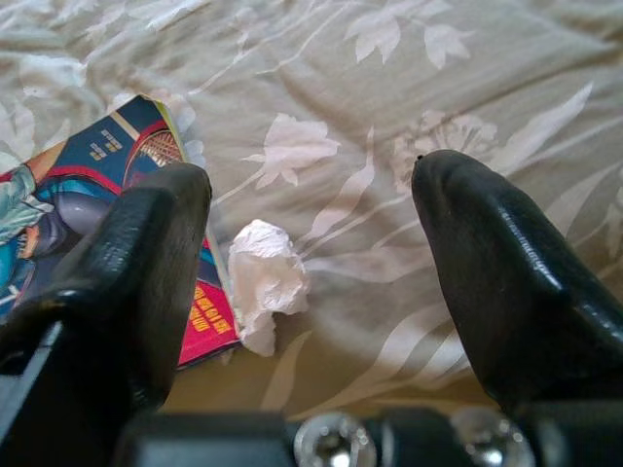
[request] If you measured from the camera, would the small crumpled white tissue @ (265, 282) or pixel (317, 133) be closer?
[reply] small crumpled white tissue @ (265, 282)
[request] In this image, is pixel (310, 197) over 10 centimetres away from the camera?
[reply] Yes.
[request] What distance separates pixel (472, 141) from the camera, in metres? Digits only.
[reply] 0.20
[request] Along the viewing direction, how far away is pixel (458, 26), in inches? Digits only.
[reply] 9
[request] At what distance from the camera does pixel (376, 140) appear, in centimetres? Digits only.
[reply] 21
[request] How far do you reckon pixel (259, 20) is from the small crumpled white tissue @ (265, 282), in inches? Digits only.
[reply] 7
